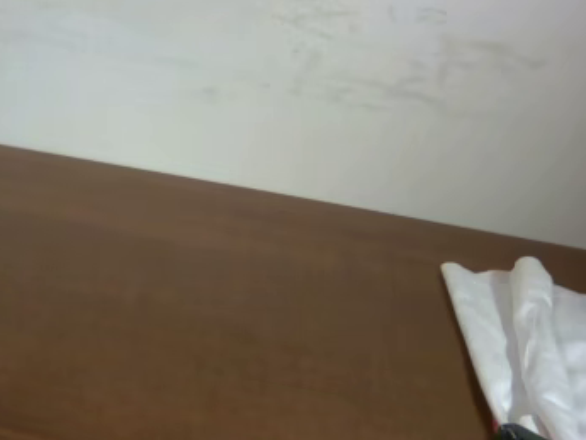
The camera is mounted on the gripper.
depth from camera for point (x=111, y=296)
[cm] It's about 39.9 centimetres away.
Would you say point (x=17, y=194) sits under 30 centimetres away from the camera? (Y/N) N.
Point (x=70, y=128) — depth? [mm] I'd estimate 605 millimetres.
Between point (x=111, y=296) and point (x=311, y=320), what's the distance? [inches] Approximately 6.1 inches.
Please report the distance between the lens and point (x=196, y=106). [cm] About 59.9 centimetres.
